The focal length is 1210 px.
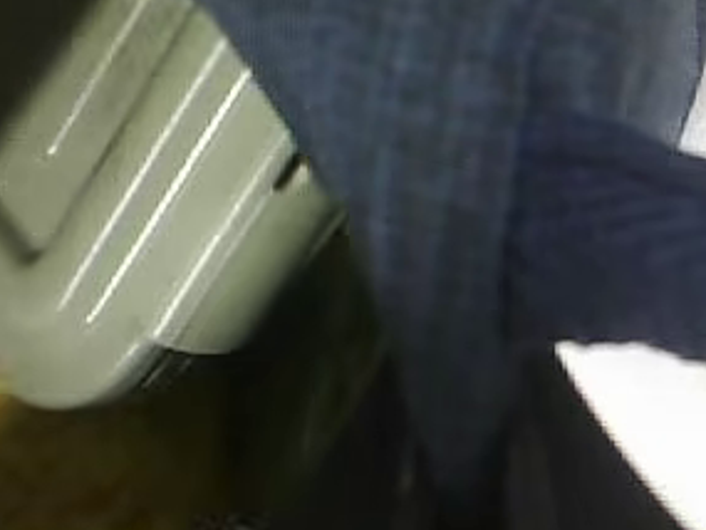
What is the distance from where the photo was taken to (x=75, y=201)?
0.652 ft

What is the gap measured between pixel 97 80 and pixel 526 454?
123mm

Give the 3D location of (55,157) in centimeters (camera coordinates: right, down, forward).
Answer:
(-4.7, -1.8, 20.1)

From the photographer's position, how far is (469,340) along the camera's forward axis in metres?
0.111

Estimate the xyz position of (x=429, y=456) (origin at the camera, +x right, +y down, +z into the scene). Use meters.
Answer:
(0.006, 0.014, 0.093)

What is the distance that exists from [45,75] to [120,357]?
4.7cm

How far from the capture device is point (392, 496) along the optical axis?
87 mm

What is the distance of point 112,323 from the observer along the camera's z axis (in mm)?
198

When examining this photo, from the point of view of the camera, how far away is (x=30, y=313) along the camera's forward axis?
203 millimetres

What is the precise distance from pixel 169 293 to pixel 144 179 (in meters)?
0.018

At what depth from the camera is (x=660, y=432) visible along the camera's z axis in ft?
0.976

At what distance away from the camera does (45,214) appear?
20.3 centimetres

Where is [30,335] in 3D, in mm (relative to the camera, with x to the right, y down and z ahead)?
(-51, 11, 204)

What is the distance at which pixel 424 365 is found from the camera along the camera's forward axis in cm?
10.4

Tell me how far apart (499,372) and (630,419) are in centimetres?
20.4

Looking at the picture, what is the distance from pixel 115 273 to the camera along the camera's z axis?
0.196 metres
